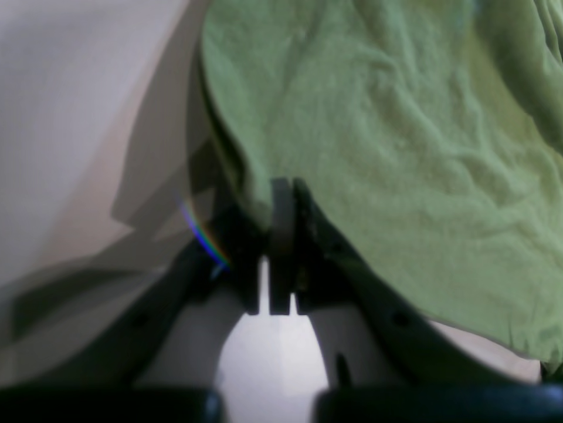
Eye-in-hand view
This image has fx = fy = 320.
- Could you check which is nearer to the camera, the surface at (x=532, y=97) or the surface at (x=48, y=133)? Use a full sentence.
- Looking at the surface at (x=532, y=97) and the surface at (x=48, y=133), the camera sits closer to the surface at (x=48, y=133).
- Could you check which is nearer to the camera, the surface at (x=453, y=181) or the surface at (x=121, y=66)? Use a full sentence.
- Looking at the surface at (x=453, y=181) and the surface at (x=121, y=66), the camera sits closer to the surface at (x=121, y=66).
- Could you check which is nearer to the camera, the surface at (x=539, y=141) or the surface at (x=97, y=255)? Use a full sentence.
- Looking at the surface at (x=539, y=141) and the surface at (x=97, y=255), the camera sits closer to the surface at (x=97, y=255).
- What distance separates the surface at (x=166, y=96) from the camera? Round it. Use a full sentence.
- The range from the camera to the surface at (x=166, y=96) is 4 inches.
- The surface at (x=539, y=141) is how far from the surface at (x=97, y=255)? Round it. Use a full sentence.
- The estimated distance from the surface at (x=539, y=141) to the surface at (x=97, y=255) is 12 inches.
